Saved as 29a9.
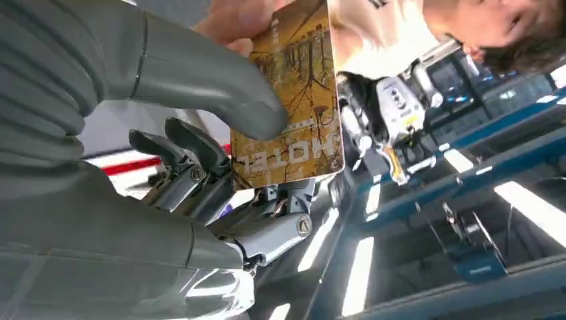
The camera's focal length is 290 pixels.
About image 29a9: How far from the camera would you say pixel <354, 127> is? roughly 191 centimetres
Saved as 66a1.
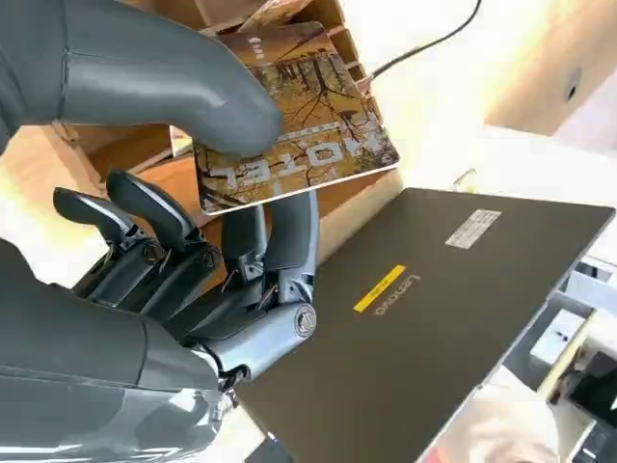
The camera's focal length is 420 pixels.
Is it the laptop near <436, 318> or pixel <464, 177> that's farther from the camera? pixel <464, 177>
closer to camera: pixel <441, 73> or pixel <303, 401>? pixel <303, 401>
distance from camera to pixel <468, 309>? roughly 38 centimetres
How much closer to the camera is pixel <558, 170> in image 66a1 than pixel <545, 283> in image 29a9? 117 centimetres
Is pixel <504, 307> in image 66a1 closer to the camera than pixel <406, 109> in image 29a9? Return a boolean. true
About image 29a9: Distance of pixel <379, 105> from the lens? roughly 186 centimetres
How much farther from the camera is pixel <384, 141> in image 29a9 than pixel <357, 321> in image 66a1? 150 centimetres
